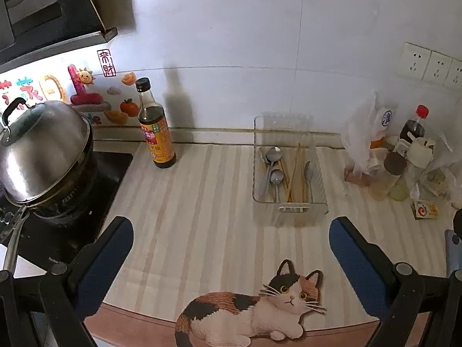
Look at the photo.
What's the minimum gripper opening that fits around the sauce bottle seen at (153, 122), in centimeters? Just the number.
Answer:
6
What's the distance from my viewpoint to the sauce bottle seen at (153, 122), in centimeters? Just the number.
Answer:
49
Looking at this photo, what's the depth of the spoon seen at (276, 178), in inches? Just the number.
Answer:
22
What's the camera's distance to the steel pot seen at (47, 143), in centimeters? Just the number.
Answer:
39
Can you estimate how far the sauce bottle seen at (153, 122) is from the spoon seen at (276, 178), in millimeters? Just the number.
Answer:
305
